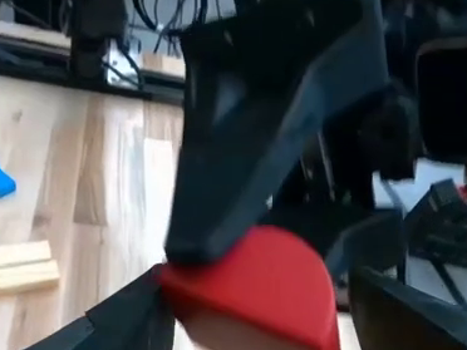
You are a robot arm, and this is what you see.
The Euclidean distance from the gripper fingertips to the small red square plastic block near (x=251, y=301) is 34 millimeters.
